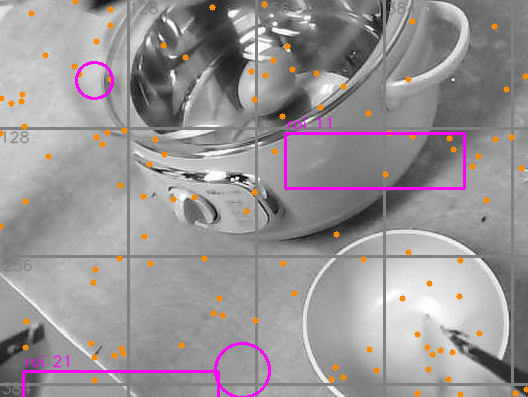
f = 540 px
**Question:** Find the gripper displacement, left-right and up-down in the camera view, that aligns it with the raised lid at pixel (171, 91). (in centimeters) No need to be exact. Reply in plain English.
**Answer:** Adjust 6 centimeters left and 2 centimeters up.

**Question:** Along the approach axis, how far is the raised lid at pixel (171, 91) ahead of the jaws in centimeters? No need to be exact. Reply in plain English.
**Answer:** 38 centimeters from the fingertips.

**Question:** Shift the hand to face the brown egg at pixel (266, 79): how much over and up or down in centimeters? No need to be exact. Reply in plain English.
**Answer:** You'd go 2 centimeters right and 3 centimeters up.

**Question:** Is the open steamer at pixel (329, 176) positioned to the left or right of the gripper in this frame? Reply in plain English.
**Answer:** The open steamer at pixel (329, 176)? right.

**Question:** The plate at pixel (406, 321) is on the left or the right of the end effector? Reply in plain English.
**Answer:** Right, judging by the image.

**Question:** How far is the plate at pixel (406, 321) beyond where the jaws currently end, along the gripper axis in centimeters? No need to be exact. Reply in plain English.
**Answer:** 21 centimeters along the approach axis.

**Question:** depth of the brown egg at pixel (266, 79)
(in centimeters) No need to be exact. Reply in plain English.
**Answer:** I'd estimate 43 centimeters.

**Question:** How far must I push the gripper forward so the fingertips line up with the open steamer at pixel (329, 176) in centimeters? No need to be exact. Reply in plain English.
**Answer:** The open steamer at pixel (329, 176): 24 centimeters.

